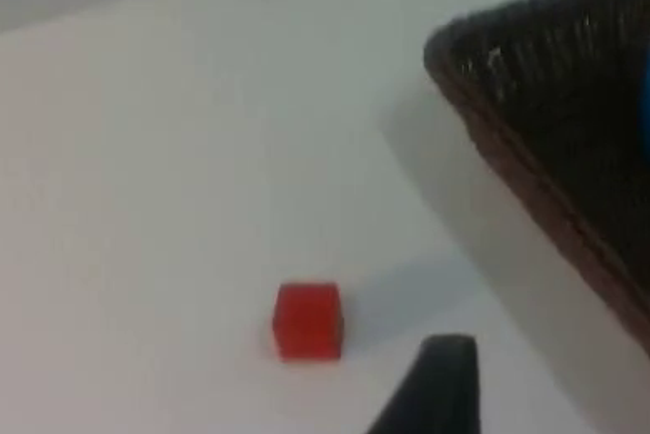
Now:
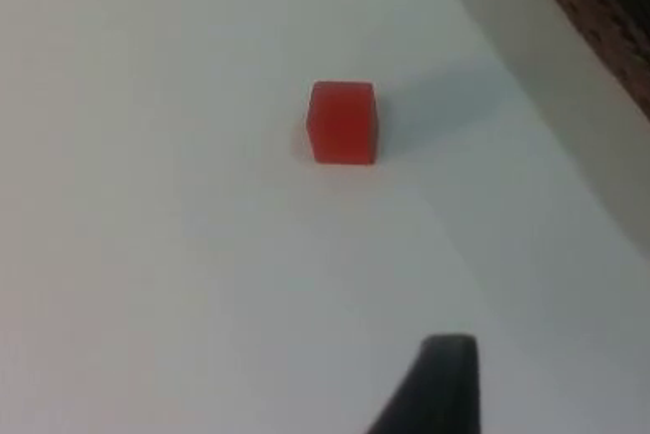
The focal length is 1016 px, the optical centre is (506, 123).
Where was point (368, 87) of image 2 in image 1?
[333, 286]
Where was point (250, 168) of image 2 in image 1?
[216, 373]
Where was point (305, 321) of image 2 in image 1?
out of view
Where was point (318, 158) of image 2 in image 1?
[283, 356]
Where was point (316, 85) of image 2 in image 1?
[282, 287]
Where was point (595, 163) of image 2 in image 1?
[557, 354]
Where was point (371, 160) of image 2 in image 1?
[337, 356]
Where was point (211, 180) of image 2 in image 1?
[178, 386]
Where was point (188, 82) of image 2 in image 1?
[157, 288]
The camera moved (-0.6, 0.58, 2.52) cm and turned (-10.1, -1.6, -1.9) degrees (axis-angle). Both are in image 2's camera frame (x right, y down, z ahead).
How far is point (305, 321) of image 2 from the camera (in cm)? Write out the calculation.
In image 1: out of view, so can't triangulate
Depth by eye ~ 44.0 cm
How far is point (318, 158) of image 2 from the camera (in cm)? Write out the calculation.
In image 1: (283, 356)
Lens distortion: small
Without the rotation = (283, 356) rotated by (10.1, 1.6, 1.9) degrees = (313, 165)
Disparity in y = 165 - 158 = 7 px, too small to triangulate
Depth by eye ~ 49.1 cm
